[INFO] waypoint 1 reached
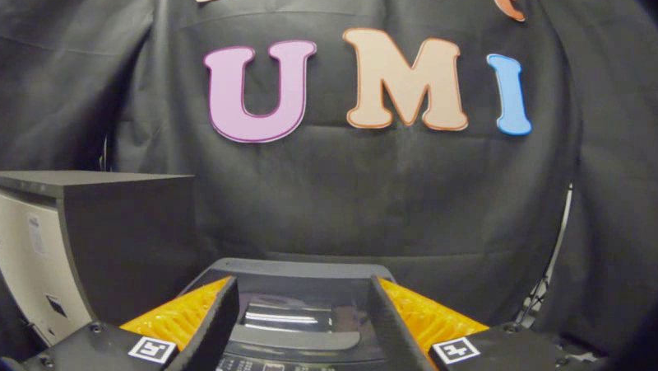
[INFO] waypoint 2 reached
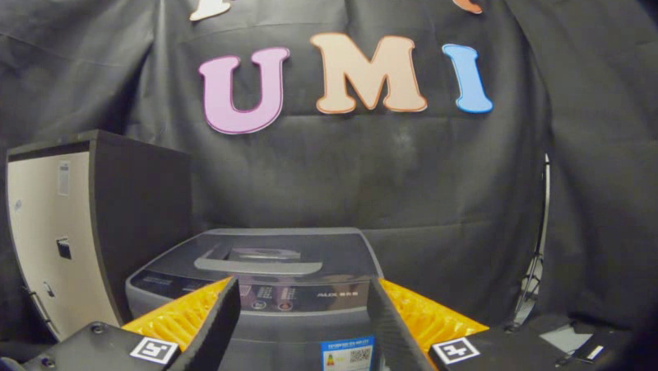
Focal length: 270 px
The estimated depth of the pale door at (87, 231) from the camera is 259 millimeters.
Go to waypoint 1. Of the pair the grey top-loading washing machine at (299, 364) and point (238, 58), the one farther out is point (238, 58).
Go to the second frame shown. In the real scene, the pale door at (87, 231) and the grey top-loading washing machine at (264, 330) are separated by 289 millimeters, point to point.
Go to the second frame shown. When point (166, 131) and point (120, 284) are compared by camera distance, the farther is point (166, 131).
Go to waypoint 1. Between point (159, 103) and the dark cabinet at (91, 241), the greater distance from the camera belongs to point (159, 103).
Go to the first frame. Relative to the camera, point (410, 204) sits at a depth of 647 millimeters.
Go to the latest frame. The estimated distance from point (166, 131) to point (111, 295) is 661 millimeters.
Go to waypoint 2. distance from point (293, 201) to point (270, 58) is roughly 488 millimeters
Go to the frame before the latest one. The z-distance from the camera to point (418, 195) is 644 millimeters.
